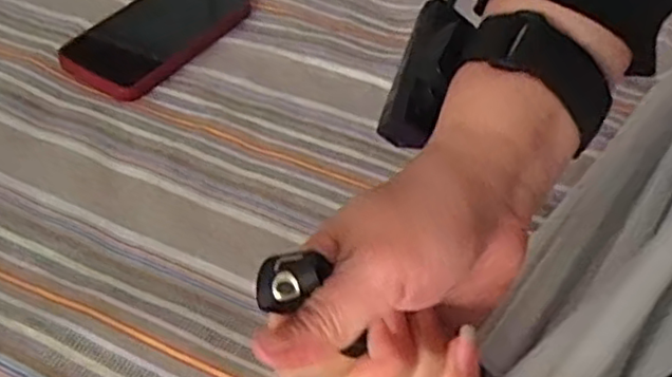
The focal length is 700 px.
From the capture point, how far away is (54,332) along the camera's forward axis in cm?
37.1

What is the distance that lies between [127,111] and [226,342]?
213mm

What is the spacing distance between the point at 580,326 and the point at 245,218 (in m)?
0.223

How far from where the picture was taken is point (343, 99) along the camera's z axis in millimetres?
529

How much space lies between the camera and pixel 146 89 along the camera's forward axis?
52.0 centimetres

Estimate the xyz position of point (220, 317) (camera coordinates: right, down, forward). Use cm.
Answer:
(-6.5, 7.2, 38.9)

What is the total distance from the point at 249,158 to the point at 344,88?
0.104 meters

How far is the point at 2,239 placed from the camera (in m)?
0.417

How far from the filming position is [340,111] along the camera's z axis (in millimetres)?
518

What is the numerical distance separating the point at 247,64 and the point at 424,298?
345mm

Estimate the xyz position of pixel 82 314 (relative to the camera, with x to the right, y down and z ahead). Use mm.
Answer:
(-140, 70, 381)

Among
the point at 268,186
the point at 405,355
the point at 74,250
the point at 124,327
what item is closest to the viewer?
the point at 405,355

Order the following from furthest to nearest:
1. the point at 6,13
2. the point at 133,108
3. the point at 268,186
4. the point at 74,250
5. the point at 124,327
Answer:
1. the point at 6,13
2. the point at 133,108
3. the point at 268,186
4. the point at 74,250
5. the point at 124,327

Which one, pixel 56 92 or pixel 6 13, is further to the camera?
pixel 6 13

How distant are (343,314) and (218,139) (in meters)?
0.269

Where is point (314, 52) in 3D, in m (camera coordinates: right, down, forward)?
(-0.018, -0.110, 0.566)

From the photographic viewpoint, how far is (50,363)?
1.183ft

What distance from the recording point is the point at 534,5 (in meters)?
0.290

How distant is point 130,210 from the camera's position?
445 mm

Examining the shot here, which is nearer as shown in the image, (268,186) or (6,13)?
(268,186)

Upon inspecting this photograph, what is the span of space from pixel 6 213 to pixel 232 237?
0.471 ft

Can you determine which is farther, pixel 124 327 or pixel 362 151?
pixel 362 151

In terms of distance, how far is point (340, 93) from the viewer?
0.534 meters
